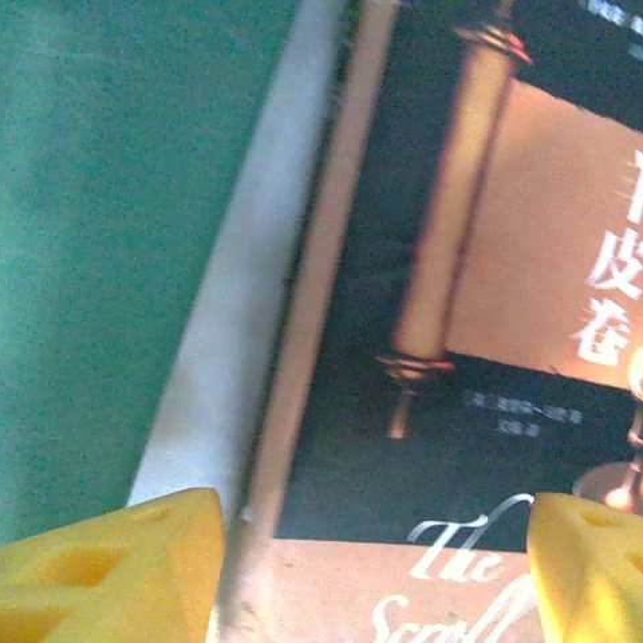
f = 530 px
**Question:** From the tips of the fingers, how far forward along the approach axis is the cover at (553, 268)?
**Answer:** 1.6 in.

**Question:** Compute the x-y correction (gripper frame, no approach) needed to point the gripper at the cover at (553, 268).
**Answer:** Right 1.5 in / up 1.3 in.

